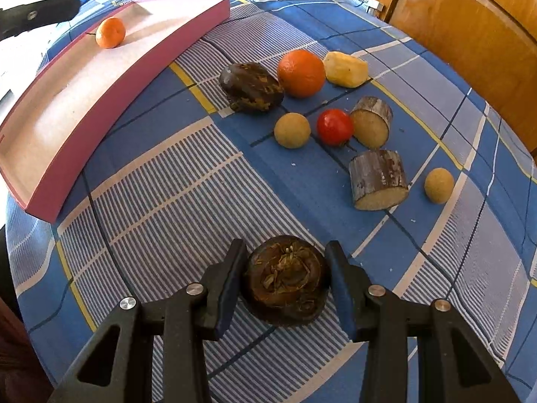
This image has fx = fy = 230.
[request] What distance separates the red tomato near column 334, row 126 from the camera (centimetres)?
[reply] Roughly 15.0 cm.
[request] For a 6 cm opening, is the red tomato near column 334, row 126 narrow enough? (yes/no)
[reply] yes
